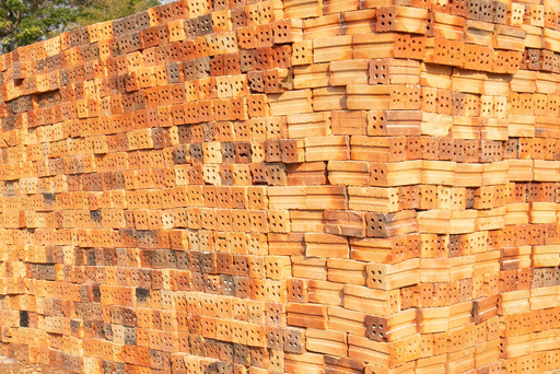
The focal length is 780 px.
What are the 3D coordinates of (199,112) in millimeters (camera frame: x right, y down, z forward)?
(-624, -582, 6031)

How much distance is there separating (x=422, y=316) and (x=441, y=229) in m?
0.60

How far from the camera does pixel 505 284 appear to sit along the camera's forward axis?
5.99 meters

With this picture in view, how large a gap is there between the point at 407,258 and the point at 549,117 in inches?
71.9

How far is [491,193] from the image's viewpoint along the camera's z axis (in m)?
5.82

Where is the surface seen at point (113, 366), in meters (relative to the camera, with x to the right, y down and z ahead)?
(-1.46, 1.57, 6.77)

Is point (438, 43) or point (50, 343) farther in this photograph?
point (50, 343)

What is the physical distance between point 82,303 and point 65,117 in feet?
5.65

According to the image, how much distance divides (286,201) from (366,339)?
42.9 inches

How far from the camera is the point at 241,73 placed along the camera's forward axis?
5.75 m

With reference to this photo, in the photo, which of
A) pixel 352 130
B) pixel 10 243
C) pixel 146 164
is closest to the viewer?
pixel 352 130

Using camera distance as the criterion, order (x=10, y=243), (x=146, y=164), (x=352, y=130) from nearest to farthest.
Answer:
(x=352, y=130) → (x=146, y=164) → (x=10, y=243)

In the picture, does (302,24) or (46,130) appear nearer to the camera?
(302,24)

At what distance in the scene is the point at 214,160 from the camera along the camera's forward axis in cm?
599

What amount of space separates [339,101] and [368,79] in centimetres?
25

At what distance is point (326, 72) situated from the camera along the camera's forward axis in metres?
5.39

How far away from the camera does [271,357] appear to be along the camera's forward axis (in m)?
5.66

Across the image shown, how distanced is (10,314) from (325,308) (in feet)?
12.5

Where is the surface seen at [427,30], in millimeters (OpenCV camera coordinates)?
(967, -1043, 5294)

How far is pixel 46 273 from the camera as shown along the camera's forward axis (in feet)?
24.1

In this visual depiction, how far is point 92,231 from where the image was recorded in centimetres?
692

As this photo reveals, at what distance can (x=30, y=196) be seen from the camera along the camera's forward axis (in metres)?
7.51

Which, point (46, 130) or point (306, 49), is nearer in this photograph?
point (306, 49)
